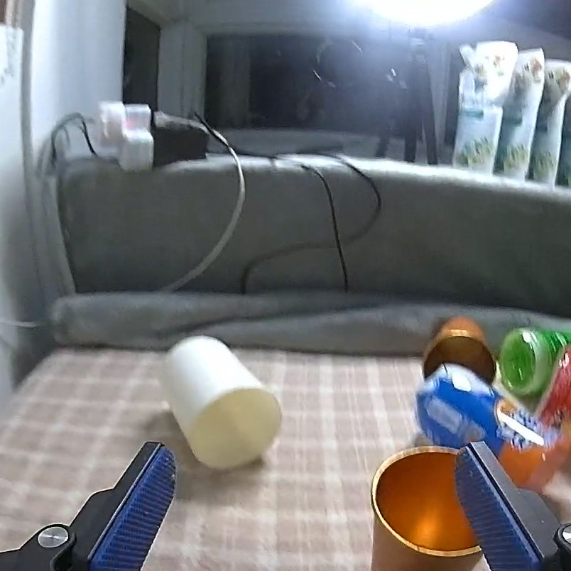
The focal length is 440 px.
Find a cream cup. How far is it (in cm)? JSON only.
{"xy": [221, 403], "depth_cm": 29.1}
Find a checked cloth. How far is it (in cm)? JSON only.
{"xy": [253, 569], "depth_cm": 24.0}
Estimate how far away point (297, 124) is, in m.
1.15
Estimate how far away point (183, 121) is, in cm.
46.1
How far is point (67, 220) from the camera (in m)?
0.45
